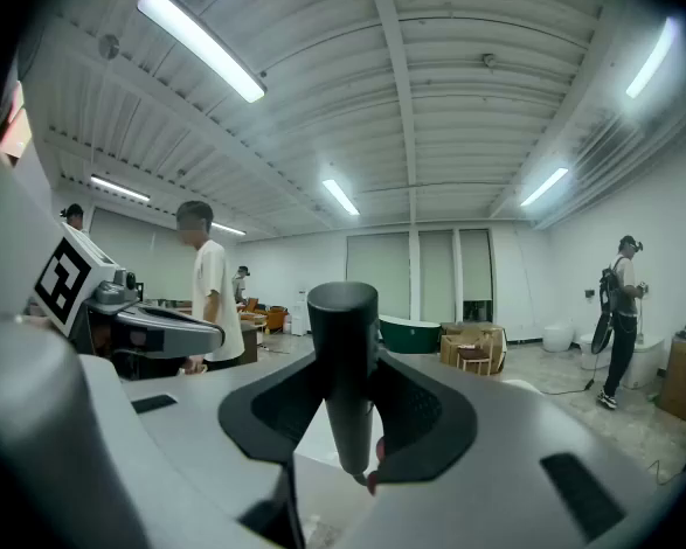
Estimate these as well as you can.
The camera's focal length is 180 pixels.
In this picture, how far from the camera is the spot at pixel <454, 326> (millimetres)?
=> 2823 mm
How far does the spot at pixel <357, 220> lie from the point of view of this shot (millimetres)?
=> 4230 mm
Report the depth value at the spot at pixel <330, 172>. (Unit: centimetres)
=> 247.1 cm
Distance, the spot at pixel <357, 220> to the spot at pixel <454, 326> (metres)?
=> 3.189 m
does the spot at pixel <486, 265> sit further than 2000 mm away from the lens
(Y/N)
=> Y
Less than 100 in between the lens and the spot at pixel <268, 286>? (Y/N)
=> N
